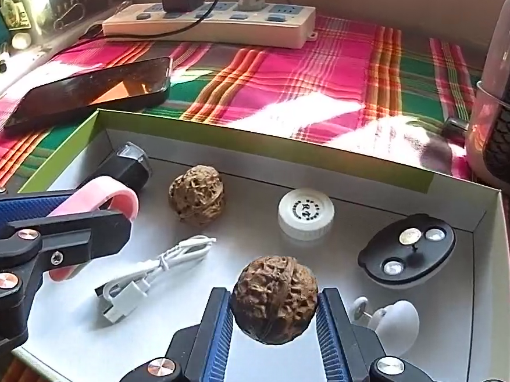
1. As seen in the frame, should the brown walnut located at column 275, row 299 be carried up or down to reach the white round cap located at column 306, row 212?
Up
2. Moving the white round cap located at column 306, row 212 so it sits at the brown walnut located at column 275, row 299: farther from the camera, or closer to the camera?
Closer
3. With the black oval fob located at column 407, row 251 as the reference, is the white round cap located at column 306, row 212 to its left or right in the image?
Left
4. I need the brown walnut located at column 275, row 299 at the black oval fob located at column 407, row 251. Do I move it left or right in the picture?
Right
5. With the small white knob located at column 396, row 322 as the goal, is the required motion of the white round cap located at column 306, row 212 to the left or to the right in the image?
Right
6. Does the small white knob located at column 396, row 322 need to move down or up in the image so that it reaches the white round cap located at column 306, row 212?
Up
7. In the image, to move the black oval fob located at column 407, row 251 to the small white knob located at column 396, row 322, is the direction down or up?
Down
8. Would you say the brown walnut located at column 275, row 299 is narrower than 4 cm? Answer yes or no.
Yes
